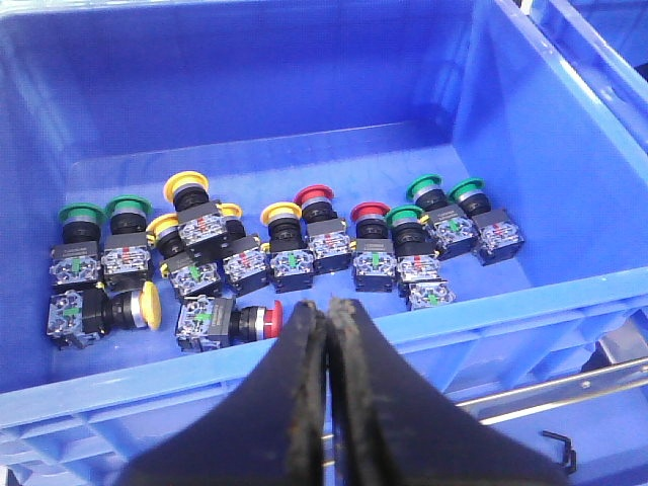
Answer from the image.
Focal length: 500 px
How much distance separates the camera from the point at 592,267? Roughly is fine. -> 37cm
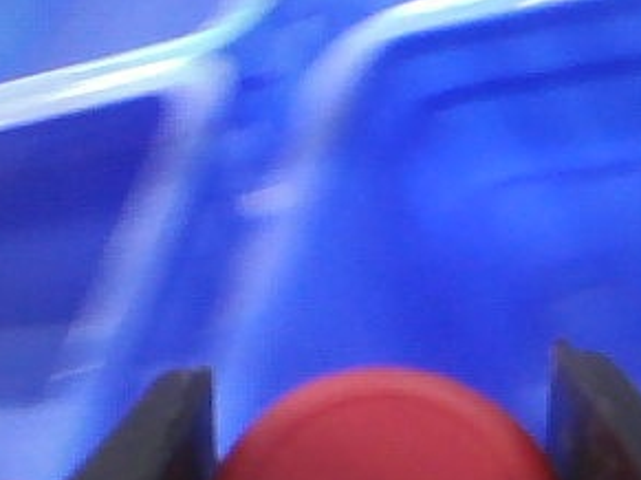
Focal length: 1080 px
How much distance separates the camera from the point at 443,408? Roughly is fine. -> 11cm
